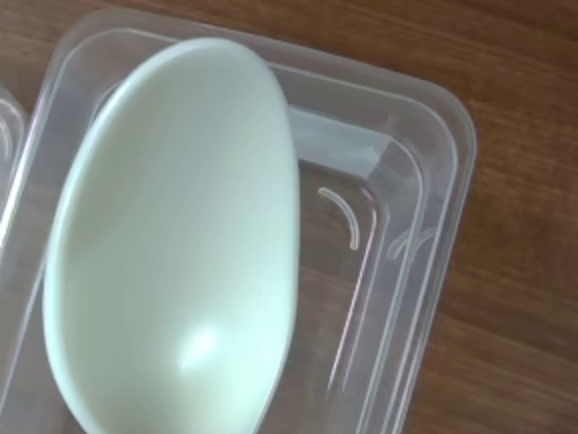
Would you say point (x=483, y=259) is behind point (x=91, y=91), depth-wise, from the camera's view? yes
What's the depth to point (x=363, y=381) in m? 0.295 metres
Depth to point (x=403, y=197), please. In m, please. 0.310 metres
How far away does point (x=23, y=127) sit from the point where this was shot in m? 0.308 metres
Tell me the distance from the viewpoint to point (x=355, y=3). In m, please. 0.325 metres
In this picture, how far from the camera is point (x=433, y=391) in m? 0.296 metres
